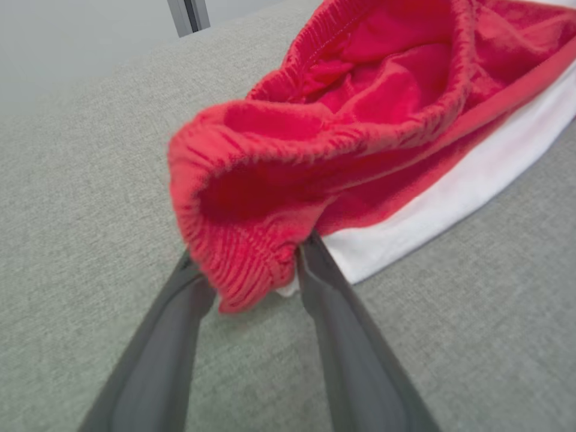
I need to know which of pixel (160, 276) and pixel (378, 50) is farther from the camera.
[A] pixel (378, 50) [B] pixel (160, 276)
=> A
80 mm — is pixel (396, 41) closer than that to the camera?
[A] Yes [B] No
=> B
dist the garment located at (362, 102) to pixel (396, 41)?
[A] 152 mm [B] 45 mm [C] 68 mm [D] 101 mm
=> B
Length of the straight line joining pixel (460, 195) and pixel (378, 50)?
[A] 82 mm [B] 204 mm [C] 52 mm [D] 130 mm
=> A
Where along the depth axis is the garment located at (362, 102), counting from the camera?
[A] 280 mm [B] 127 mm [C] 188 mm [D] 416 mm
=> B
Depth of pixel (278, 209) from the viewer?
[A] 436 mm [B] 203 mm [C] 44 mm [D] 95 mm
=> D
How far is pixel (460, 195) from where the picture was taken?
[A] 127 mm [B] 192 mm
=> A
